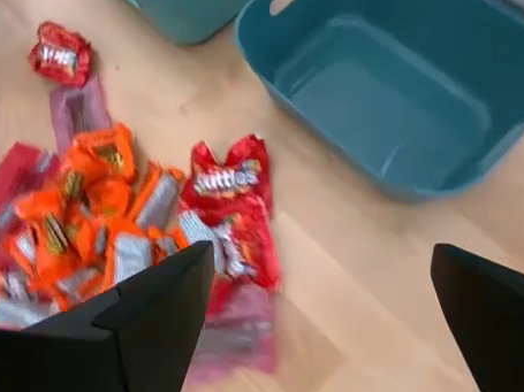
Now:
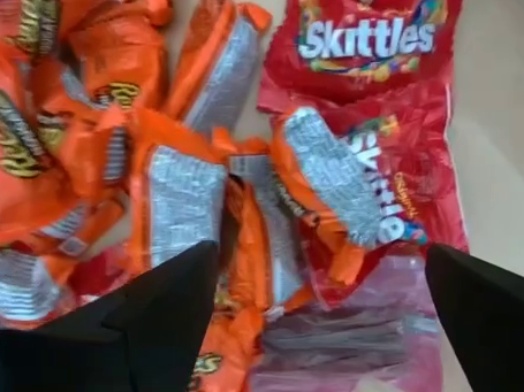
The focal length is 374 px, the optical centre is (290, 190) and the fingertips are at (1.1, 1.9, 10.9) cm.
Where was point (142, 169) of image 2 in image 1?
[112, 245]
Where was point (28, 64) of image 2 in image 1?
[65, 203]
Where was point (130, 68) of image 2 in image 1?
[113, 201]
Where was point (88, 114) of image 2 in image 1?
[91, 222]
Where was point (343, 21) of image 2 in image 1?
[209, 172]
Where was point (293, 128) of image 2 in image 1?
[183, 221]
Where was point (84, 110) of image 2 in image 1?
[89, 220]
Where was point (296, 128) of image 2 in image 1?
[185, 221]
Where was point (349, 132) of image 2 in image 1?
[218, 224]
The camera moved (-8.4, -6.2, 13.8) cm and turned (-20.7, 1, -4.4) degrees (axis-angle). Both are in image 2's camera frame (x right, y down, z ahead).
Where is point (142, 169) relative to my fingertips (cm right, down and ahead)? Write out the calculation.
Same point in image 1: (112, 245)
Lens distortion: small
With the camera's turn undone = (112, 245) rotated by (20.7, -1, 4.4) degrees = (102, 94)
Disparity in y = 94 - 169 = -75 px
Pixels from centre = 94 - 190 = -96 px
Depth = (focal length × move down - pixels from centre × move ahead) / disparity = (374 × (-6.2) - (-96) × 13.8) / (-75) = (-2318.8 - (-1324.8)) / (-75) = -994 / (-75) = 13.3 cm
Right of the camera = (x - centre x) × depth / focal length = (142 - 290) × 13.3 / 374 = -5.3 cm
Down from the camera = (y - centre y) × depth / focal length = (169 - 190) × 13.3 / 374 = -0.7 cm
From the fingertips = (right, down, depth) - fingertips = (-5.3, -0.7, 13.3) - (1.1, 1.9, 10.9) = (-6.4, -2.6, 2.4) cm
Between the fingers? no
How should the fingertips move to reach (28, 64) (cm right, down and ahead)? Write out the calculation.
Same point in image 1: (65, 203)
Lens distortion: small
With the camera's turn undone = (65, 203) rotated by (20.7, -1, 4.4) degrees = (46, 43)
Disparity in y = 43 - 64 = -21 px
Pixels from centre = 43 - 190 = -147 px
Depth = (focal length × move down - pixels from centre × move ahead) / disparity = (374 × (-6.2) - (-147) × 13.8) / (-21) = (-2318.8 - (-2028.6)) / (-21) = -290.2 / (-21) = 13.8 cm
Right of the camera = (x - centre x) × depth / focal length = (28 - 290) × 13.8 / 374 = -9.7 cm
Down from the camera = (y - centre y) × depth / focal length = (64 - 190) × 13.8 / 374 = -4.6 cm
From the fingertips = (right, down, depth) - fingertips = (-9.7, -4.6, 13.8) - (1.1, 1.9, 10.9) = (-10.8, -6.5, 2.9) cm
Between the fingers? no
